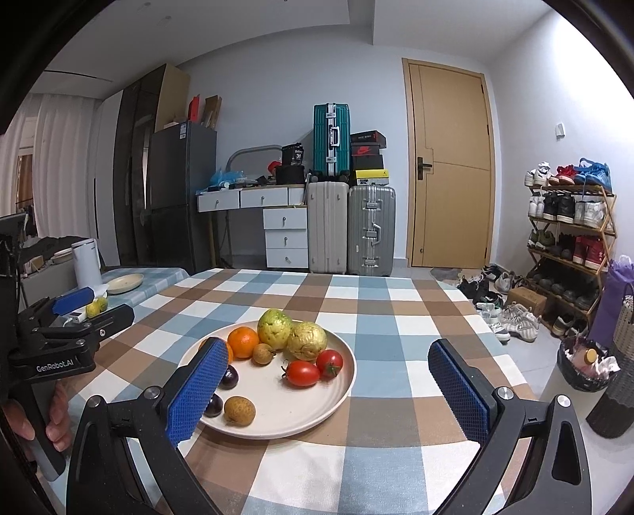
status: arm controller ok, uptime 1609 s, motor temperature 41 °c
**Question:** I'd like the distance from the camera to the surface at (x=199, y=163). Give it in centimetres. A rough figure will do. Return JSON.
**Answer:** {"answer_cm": 205}

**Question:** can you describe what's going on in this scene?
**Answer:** a plate of mixed fruit sits on a table with a checked cloth in blue, brown and white, with gripper jaws reaching in from the front. behind it there's a white desk with drawers, some suitcases and a closed wooden door. on the right, a rack is full of shoes, with more pairs on the floor.

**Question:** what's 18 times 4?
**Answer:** it's 72

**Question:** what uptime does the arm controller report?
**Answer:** 1609 s

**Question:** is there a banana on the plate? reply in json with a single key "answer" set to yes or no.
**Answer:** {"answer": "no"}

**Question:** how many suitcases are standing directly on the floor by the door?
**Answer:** there are two suitcases standing on the floor.

